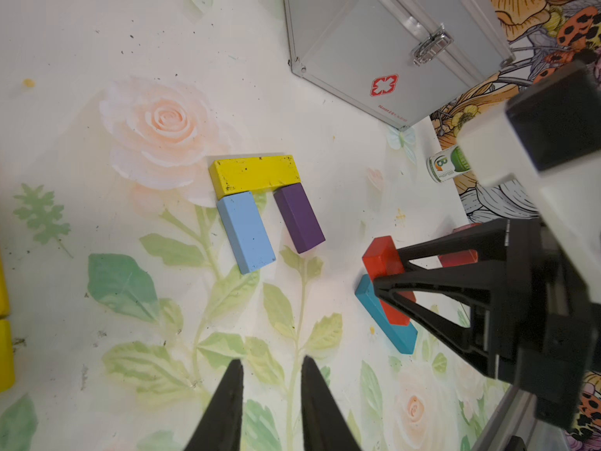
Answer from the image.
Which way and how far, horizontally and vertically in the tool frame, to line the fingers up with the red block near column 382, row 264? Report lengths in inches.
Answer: Go 3.3in right and 1.1in down.
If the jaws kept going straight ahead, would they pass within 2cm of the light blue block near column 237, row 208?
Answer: no
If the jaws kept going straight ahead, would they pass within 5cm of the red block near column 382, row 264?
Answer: no
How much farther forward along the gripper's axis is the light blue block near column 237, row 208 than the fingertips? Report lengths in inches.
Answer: 5.4in in the pointing direction.
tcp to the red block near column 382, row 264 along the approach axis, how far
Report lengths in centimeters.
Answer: Close to 10.7cm.
